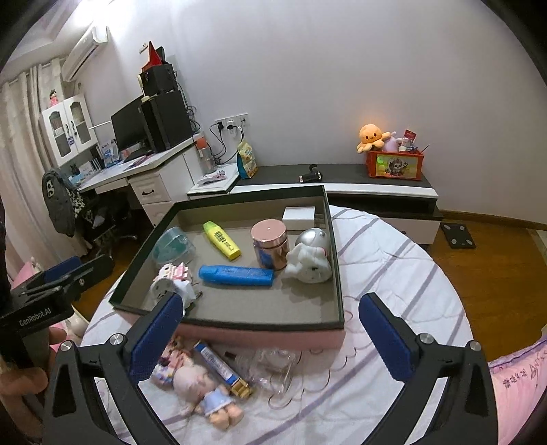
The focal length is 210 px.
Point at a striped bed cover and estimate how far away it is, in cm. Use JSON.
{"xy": [392, 273], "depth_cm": 22.9}
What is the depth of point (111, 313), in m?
0.253
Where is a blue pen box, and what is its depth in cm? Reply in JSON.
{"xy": [218, 368], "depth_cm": 17.1}
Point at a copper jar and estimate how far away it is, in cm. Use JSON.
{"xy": [269, 248], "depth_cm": 25.2}
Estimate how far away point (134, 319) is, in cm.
21.1
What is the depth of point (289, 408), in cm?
14.2
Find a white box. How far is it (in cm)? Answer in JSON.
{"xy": [298, 215], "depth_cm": 32.0}
